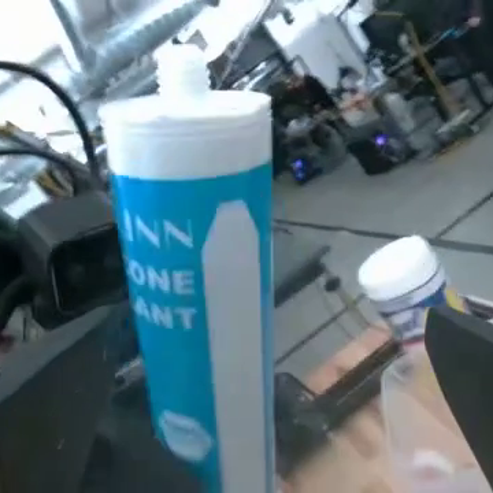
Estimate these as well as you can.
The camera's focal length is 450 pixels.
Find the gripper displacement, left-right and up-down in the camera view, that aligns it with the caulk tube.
0.021 m to the left; 0.044 m up
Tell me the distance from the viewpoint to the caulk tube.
0.103 m
